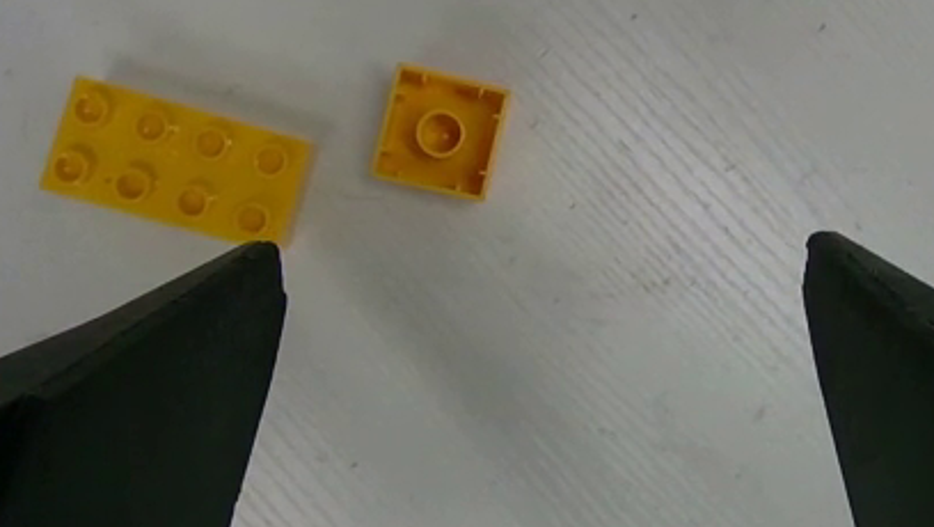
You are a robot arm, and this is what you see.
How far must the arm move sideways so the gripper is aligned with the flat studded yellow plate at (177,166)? 10.0 centimeters to the left or so.
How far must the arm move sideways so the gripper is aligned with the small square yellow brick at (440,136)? 3.2 centimeters to the left or so.
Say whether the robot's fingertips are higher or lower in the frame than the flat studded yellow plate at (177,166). In the frame, the robot's fingertips appear lower than the flat studded yellow plate at (177,166).
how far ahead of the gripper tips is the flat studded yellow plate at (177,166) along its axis 6.9 centimeters.
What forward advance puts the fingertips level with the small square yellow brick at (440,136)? Approx. 8.2 centimeters.
